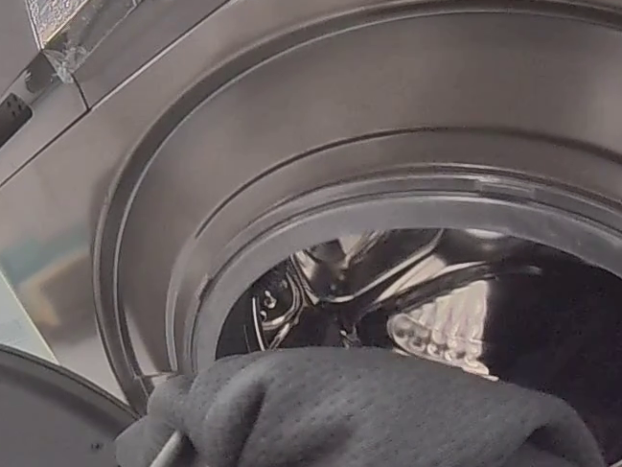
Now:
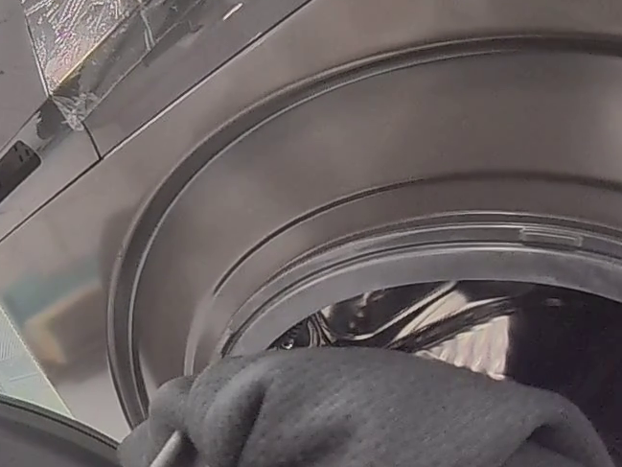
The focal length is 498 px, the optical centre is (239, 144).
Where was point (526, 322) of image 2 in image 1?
[504, 288]
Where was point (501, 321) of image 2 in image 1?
[479, 286]
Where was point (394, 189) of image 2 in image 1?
[360, 140]
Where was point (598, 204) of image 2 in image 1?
[552, 159]
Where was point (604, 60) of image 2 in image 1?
[556, 22]
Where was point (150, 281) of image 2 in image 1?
[134, 229]
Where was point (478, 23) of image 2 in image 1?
out of view
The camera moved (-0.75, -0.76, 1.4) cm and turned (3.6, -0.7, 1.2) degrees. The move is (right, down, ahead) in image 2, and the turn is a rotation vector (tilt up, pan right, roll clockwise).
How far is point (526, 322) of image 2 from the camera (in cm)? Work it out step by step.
Match in image 1: (504, 288)
Lens distortion: too large to triangulate
Depth by eye: about 45.7 cm
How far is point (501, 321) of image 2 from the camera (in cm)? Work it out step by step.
Match in image 1: (479, 286)
Lens distortion: too large to triangulate
Depth by eye: about 47.3 cm
